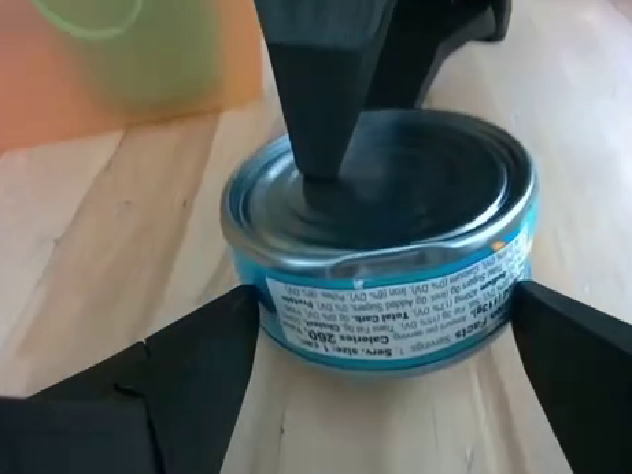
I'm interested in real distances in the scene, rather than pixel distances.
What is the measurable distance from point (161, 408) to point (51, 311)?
0.111 metres

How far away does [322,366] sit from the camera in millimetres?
108

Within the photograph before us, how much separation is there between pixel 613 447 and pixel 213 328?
0.231 ft

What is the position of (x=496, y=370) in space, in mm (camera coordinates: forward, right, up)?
(131, 55, -41)

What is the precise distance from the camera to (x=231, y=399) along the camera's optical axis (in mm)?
90

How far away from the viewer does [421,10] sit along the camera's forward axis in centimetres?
16.4

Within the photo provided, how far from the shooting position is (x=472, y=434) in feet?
0.393

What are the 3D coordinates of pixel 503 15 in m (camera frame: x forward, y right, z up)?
(0.181, 0.080, 0.094)

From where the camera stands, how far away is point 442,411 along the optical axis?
125 mm

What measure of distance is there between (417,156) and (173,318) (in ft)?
0.309

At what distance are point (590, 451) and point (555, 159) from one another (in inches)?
6.04

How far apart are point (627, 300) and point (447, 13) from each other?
0.122 meters

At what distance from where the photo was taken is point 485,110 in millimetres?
222

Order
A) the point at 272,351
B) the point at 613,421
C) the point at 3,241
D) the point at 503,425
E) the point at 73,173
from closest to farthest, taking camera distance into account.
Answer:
the point at 613,421, the point at 503,425, the point at 272,351, the point at 3,241, the point at 73,173

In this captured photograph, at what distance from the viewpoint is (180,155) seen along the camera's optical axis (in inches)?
8.16

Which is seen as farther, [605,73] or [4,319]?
[605,73]

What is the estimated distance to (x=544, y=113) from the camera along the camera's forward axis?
0.218 metres

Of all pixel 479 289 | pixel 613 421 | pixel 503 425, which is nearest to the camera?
pixel 613 421

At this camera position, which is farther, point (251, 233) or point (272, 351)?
point (272, 351)

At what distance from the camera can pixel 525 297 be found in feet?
0.314

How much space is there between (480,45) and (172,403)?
10.90 inches

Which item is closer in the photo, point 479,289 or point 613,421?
point 613,421

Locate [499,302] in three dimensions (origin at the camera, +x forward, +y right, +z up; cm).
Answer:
(10.0, 4.3, -1.5)
